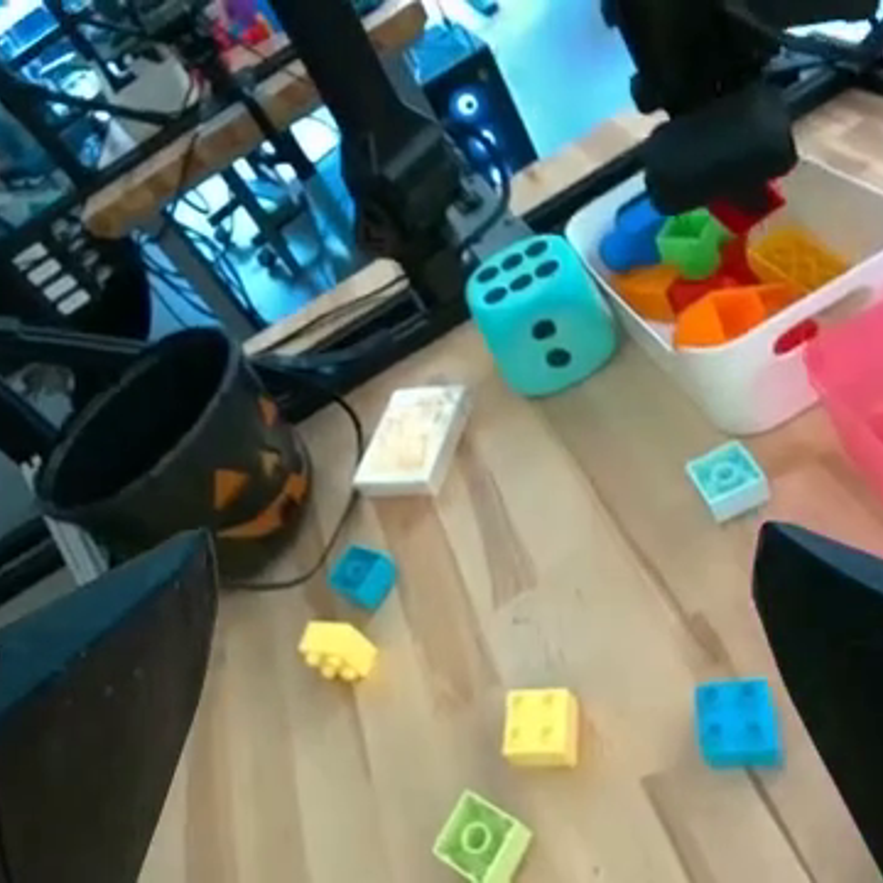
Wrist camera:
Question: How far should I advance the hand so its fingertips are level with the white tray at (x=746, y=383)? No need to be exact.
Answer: 32 centimeters.

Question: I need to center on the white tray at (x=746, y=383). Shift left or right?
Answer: Right.

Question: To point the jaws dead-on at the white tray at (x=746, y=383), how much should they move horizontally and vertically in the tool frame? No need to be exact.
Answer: Right by 16 centimeters, down by 7 centimeters.

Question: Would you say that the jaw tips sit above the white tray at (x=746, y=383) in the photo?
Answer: No.

